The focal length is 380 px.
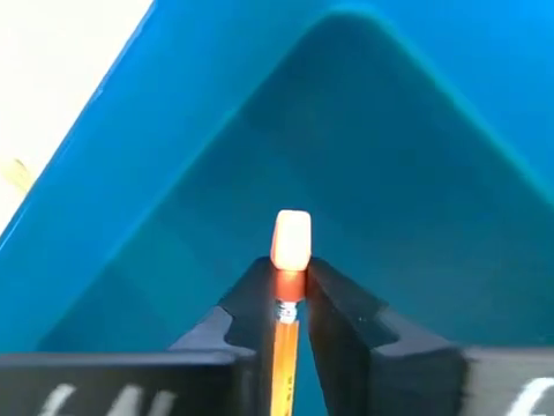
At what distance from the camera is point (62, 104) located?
0.465 feet

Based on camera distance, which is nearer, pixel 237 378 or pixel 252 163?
pixel 237 378

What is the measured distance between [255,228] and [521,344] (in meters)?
0.100

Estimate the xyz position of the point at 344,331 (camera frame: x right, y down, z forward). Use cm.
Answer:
(1.3, 2.4, 7.3)

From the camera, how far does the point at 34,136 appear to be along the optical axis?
149 millimetres

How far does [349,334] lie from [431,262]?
0.071 metres

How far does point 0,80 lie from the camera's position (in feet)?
0.475

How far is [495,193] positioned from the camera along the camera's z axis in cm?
12.0

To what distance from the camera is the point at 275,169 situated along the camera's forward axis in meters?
0.132

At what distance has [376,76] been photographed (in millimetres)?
117

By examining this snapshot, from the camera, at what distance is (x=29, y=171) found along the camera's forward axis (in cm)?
15.4

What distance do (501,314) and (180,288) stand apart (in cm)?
11.8

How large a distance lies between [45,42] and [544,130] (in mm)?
171

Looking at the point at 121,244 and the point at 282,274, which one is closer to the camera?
the point at 282,274

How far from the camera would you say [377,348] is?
0.200 ft

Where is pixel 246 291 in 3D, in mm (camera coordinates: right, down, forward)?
(-7, 18, 81)

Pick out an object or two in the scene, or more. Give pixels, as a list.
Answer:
- orange pencil [285, 336]

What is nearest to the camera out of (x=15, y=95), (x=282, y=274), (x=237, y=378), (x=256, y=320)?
(x=237, y=378)
